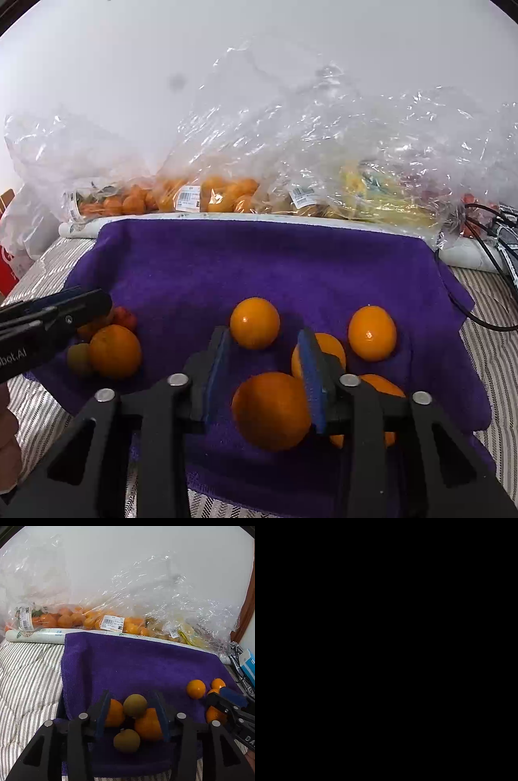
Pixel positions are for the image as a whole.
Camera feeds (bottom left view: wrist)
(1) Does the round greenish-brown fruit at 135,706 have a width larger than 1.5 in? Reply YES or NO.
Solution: NO
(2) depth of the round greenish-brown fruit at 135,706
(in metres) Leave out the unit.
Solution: 0.117
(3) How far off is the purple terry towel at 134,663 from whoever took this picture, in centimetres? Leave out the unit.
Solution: 21.8
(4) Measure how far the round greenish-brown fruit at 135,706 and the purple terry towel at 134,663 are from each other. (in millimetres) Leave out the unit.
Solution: 109
